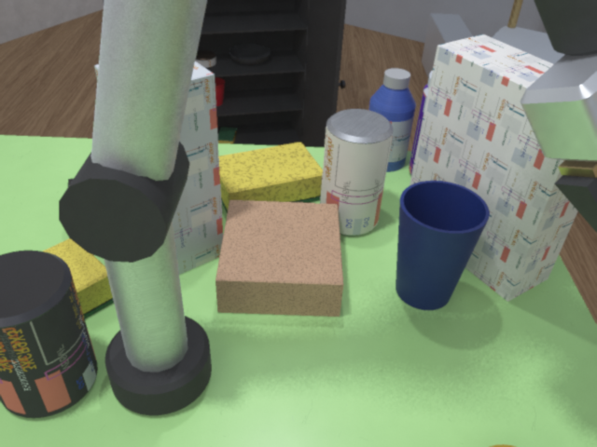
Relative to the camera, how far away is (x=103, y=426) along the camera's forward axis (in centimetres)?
42.1

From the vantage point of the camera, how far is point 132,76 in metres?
0.272

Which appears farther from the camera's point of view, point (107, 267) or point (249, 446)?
point (249, 446)

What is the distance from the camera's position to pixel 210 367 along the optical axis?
44.9 centimetres

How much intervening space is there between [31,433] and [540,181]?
0.443 meters

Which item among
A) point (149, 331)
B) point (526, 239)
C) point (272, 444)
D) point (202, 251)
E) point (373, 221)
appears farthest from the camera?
point (373, 221)

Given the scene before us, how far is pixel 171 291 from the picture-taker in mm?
382

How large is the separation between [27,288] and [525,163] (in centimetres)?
39.5

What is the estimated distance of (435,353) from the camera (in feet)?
1.600

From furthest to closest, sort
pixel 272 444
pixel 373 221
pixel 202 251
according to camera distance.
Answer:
pixel 373 221 → pixel 202 251 → pixel 272 444

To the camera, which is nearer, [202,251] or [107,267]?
[107,267]

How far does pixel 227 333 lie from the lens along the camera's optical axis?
0.495 m

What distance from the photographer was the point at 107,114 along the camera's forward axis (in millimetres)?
289

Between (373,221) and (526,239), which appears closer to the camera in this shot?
(526,239)

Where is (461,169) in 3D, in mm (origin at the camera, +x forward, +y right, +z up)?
(535, 155, 51)

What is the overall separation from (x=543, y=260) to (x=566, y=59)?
11.39 inches

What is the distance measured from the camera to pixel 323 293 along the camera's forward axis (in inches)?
19.55

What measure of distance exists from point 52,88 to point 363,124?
2.253 meters

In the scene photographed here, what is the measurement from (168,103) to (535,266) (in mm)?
392

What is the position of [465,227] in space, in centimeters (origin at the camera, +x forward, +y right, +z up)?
(51.3, 15.3, -0.4)

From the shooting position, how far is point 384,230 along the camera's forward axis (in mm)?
618

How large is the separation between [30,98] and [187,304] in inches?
86.32

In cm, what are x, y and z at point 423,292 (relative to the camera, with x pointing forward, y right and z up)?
(51.0, 11.3, -6.3)
